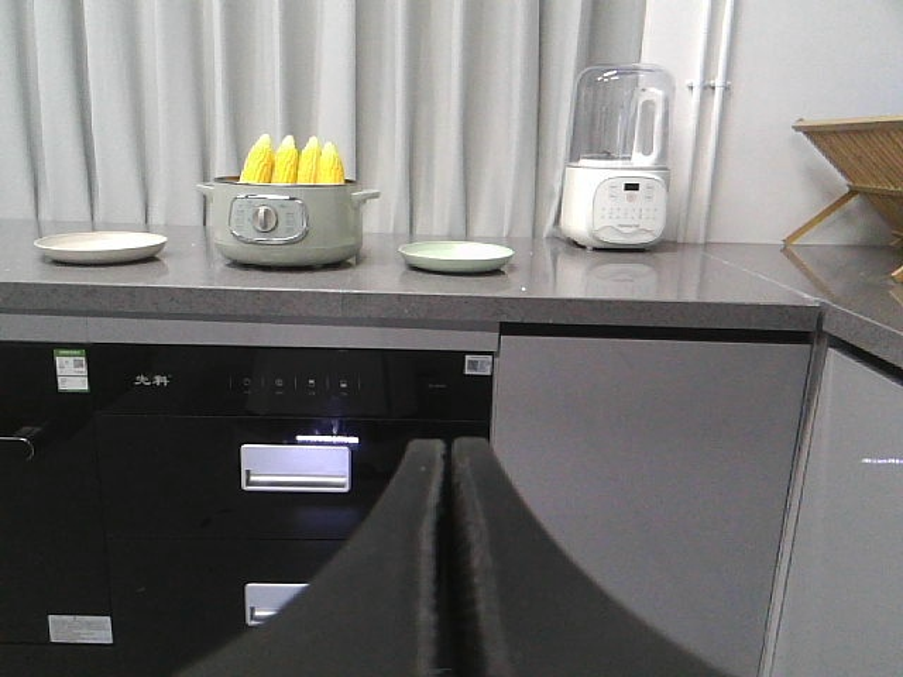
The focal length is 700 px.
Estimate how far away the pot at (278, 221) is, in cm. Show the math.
Actual size ~ 23.9 cm
Endpoints: (211, 219), (361, 225)
Size in the image = sqrt((361 - 211)**2 + (225 - 219)**2) = 150 px
Depth = focal length * actual size / size in the image = 700 * 23.9 / 150 = 111.5 cm
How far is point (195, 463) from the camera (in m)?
1.060
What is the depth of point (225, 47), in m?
1.485
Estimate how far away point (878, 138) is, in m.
1.263
